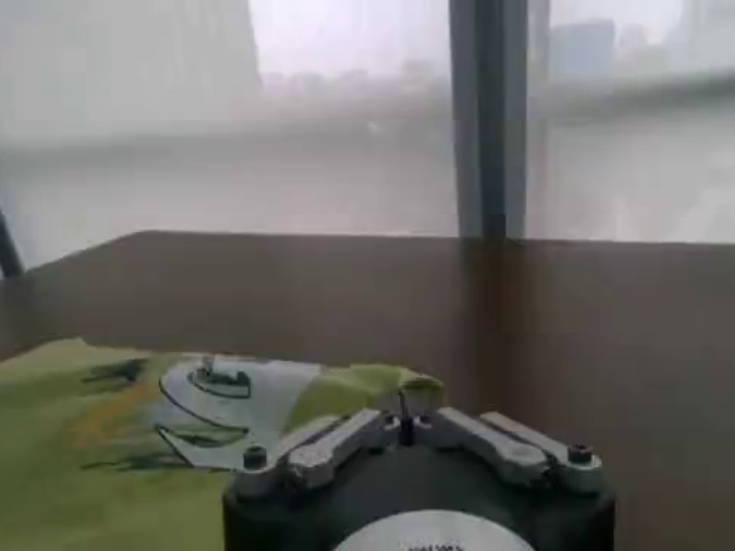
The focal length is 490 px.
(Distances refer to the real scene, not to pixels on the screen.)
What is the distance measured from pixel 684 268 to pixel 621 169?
284 mm

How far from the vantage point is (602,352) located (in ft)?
0.980

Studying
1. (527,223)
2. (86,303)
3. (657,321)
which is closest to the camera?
(657,321)

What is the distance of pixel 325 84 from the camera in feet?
2.465

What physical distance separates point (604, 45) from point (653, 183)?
18.7 cm

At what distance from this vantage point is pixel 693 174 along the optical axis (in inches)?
23.95

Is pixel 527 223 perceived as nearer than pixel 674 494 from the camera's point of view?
No

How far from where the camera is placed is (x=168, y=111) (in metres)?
0.863

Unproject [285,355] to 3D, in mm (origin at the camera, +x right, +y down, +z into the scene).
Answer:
(-58, 57, 345)

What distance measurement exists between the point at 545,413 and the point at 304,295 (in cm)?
25.4

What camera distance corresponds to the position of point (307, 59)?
0.747 meters

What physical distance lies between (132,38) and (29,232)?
53.8 cm

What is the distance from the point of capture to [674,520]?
0.596ft

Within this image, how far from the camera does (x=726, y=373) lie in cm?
26.4

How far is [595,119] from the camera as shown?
63.4cm

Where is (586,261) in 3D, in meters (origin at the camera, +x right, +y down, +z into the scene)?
(0.201, -0.013, 0.443)

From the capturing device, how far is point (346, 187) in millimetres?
794

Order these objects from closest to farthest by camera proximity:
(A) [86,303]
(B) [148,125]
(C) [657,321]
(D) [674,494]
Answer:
(D) [674,494] < (C) [657,321] < (A) [86,303] < (B) [148,125]

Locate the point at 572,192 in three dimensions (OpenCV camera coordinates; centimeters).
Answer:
(28.6, -11.5, 67.4)

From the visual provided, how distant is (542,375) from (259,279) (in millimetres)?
312

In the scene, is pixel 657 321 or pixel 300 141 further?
pixel 300 141

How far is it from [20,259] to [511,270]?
1.173 m

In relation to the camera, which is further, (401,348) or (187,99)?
(187,99)
